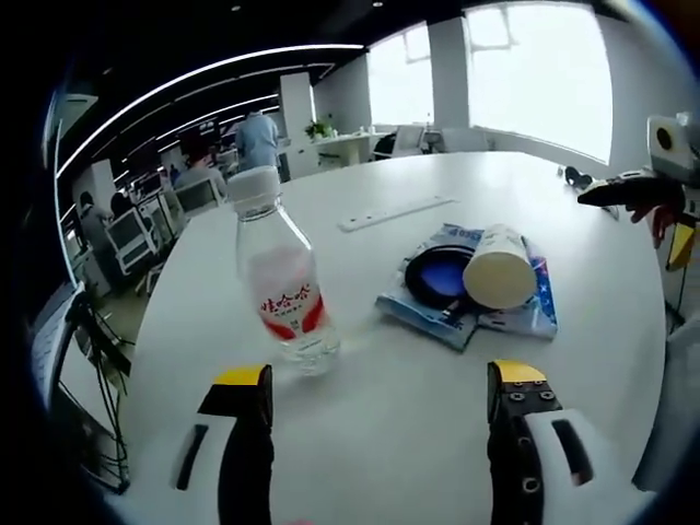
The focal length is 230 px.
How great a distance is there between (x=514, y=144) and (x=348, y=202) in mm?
2318

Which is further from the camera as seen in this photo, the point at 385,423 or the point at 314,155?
the point at 314,155

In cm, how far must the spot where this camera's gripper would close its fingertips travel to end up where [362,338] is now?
10.9

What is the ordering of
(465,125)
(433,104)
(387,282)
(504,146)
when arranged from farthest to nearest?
(433,104)
(465,125)
(504,146)
(387,282)

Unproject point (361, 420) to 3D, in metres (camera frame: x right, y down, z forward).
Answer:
(-0.009, 0.124, 0.160)

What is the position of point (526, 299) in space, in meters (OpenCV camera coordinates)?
(0.150, 0.030, 0.189)

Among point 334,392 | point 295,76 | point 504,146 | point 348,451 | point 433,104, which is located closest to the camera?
point 348,451

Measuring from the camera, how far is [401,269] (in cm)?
29.9

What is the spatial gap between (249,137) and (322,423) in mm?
2601

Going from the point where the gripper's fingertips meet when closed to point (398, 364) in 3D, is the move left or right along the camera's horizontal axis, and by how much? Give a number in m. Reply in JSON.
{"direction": "right", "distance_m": 0.027}

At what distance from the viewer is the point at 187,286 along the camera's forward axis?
0.332 metres

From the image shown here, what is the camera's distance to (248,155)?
201.3 centimetres

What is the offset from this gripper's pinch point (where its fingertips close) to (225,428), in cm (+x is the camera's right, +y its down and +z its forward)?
(-4.8, 0.4, -7.1)

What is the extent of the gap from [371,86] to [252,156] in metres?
2.859

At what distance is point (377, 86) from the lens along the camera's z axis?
3.236 metres

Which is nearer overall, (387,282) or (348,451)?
(348,451)

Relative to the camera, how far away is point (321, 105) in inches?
197.92

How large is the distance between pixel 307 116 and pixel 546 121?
15.648 ft

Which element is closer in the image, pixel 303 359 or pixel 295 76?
pixel 303 359

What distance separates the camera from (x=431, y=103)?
257.6cm

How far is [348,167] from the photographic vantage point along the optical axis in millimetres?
917

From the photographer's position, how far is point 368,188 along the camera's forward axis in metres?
0.638

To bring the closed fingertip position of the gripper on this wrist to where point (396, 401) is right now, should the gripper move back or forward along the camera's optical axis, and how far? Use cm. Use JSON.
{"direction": "forward", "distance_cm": 4.8}

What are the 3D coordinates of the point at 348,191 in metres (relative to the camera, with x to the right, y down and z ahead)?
(-0.069, -0.215, 0.625)

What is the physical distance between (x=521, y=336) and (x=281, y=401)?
250mm

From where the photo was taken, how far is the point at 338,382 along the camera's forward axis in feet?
0.630

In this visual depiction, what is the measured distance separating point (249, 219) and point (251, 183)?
0.021 metres
